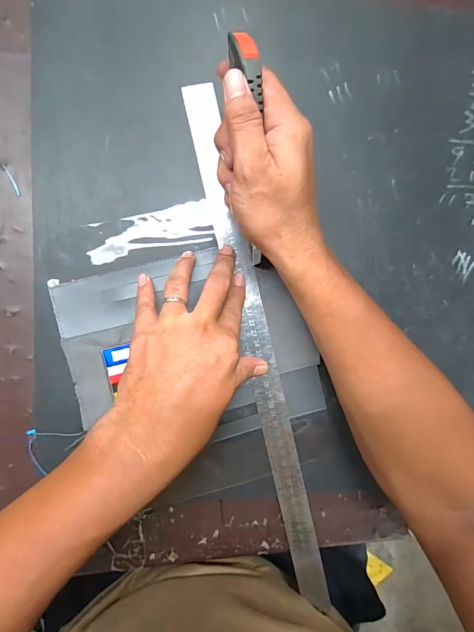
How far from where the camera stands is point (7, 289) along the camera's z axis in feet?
0.994

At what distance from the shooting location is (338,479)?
0.352 metres

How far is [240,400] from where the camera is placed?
1.084 feet

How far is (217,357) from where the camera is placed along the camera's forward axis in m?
0.248

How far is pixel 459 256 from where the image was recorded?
0.354 meters

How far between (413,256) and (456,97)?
163mm

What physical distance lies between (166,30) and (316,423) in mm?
384

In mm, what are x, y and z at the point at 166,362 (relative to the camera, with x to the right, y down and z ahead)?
(-49, 32, 241)

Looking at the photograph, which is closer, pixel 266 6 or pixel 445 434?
pixel 445 434

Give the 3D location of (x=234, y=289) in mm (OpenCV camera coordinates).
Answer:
(-2, -24, 314)

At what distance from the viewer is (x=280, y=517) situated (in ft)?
1.131

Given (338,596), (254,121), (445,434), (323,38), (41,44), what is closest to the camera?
(254,121)

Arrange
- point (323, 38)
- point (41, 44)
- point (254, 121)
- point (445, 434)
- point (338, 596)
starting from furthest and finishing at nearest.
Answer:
point (338, 596) → point (323, 38) → point (41, 44) → point (445, 434) → point (254, 121)

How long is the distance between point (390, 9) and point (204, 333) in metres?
0.361

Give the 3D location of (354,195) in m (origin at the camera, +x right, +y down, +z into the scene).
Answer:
(0.114, -0.117, 0.339)

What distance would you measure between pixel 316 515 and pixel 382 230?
289 millimetres

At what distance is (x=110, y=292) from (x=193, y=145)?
0.500ft

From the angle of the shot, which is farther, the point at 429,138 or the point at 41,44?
the point at 429,138

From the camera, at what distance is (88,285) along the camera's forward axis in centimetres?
30.9

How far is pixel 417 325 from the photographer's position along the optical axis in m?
0.347

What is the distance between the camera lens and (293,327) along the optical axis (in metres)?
0.331

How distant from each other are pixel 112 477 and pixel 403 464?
210 millimetres

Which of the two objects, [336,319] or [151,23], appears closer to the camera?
[336,319]
